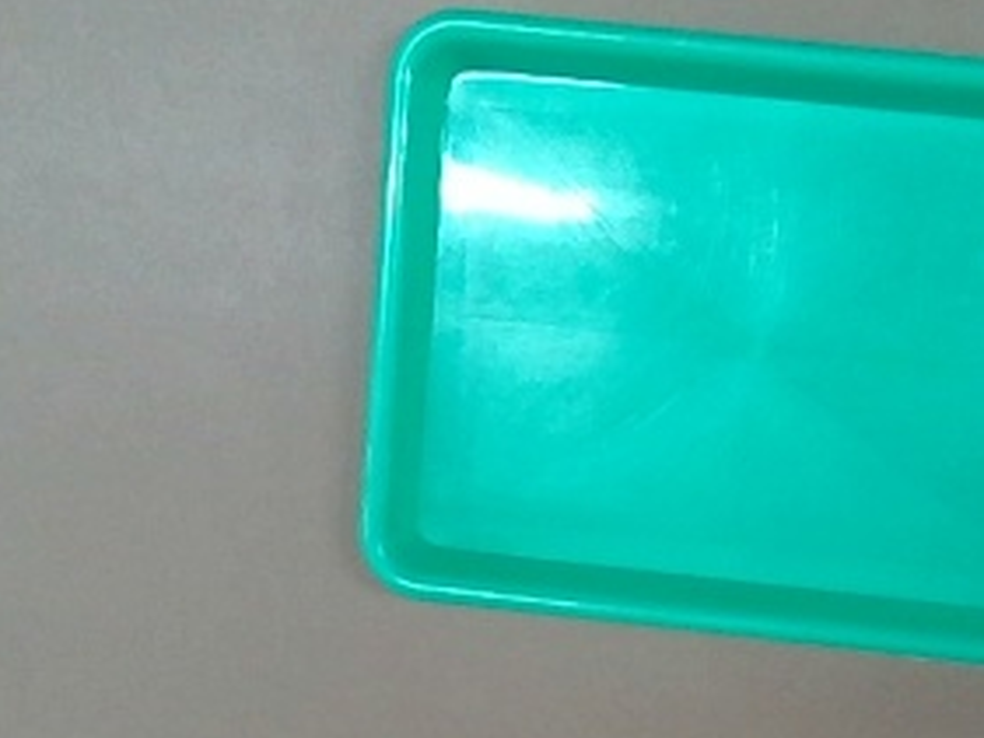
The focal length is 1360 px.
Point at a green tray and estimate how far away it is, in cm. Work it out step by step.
Pixel: (775, 337)
Edges: (742, 635), (802, 43)
Size in the image = sqrt((802 - 742)**2 + (635 - 43)**2) = 595 px
True size ~ 25.0 cm
Distance = focal length * true size / size in the image = 1360 * 25.0 / 595 = 57.1 cm
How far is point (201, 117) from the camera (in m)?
0.595
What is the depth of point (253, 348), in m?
0.613
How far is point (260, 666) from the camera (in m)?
0.640
